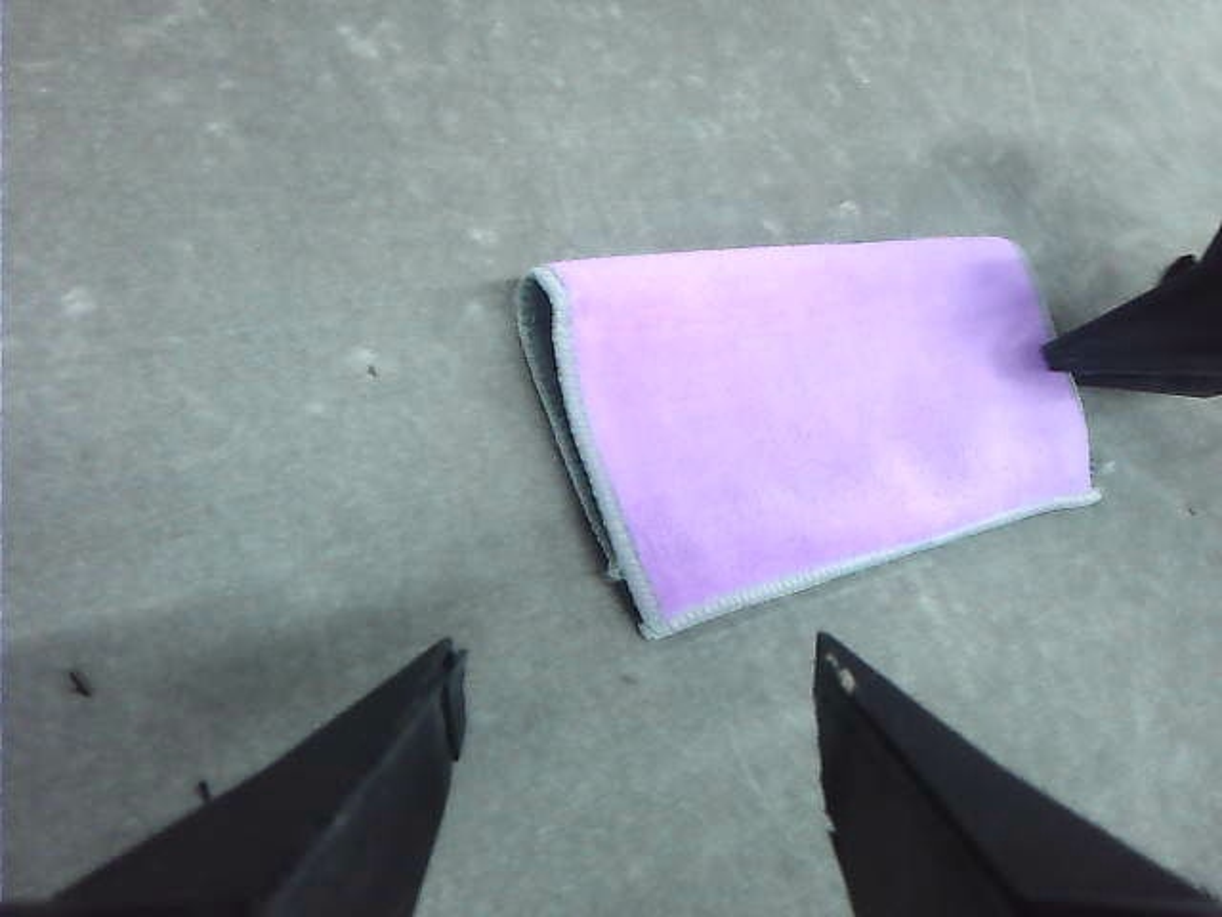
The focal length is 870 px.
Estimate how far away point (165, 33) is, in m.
0.30
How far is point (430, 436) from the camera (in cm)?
27.0
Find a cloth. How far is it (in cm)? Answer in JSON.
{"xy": [821, 409], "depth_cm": 32.4}
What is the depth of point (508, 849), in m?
0.23
